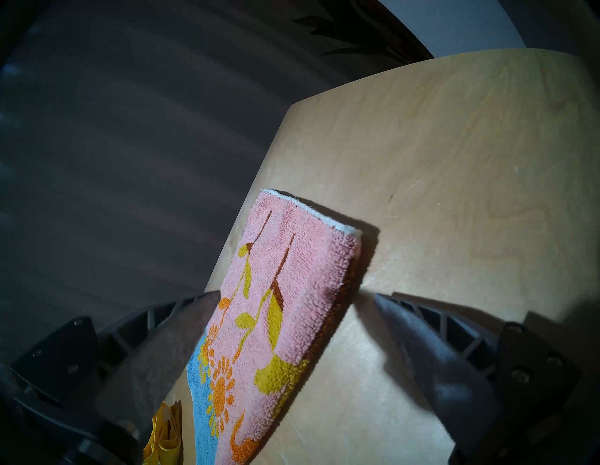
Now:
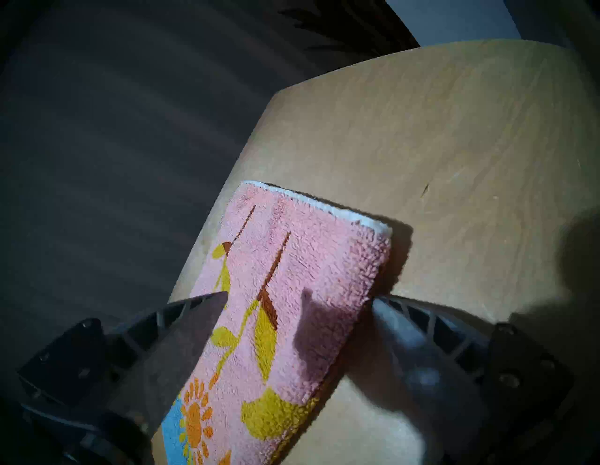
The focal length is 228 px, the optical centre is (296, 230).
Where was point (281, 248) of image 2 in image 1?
[288, 246]
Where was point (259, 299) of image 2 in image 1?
[271, 288]
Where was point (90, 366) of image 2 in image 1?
on the gripper
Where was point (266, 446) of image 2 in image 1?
[269, 400]
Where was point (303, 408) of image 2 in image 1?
[297, 367]
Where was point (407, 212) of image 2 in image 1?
[378, 216]
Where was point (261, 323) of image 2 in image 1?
[272, 306]
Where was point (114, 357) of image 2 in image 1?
on the gripper
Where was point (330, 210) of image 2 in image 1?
[319, 217]
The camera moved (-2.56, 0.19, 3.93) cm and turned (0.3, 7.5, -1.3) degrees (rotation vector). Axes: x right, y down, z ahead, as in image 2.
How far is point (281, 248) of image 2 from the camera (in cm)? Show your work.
In image 1: (288, 246)
Lens distortion: small
With the camera's turn undone = (288, 246) rotated by (-0.3, -7.5, 1.3) degrees = (257, 247)
Shift in x = 257 - 281 = -24 px
Pixels from centre = 257 - 296 = -39 px
Depth = (focal length * move right - pixels from centre * move ahead) / shift = (228 * (-2.56) - (-39) * 3.93) / (-24) = (-583.68 - (-153.27)) / (-24) = -430.41 / (-24) = 17.9 cm
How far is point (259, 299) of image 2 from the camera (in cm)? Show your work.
In image 1: (271, 288)
Lens distortion: small
With the camera's turn undone = (271, 288) rotated by (-0.3, -7.5, 1.3) degrees = (239, 290)
Shift in x = 239 - 259 = -20 px
Pixels from centre = 239 - 296 = -57 px
Depth = (focal length * move right - pixels from centre * move ahead) / shift = (228 * (-2.56) - (-57) * 3.93) / (-20) = (-583.68 - (-224.01)) / (-20) = -359.67 / (-20) = 18.0 cm
